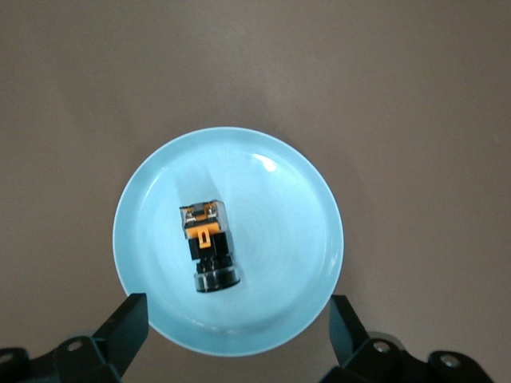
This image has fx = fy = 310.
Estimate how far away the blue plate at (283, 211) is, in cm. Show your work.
Actual size ≈ 18.5 cm
Edges: (113, 242), (342, 242)
Size in the image = 342 - 113 = 229 px
Depth = focal length × actual size / size in the image = 310 × 18.5 / 229 = 25.0 cm
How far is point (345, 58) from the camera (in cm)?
25.4
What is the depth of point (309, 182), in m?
0.249
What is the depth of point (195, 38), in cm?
25.8
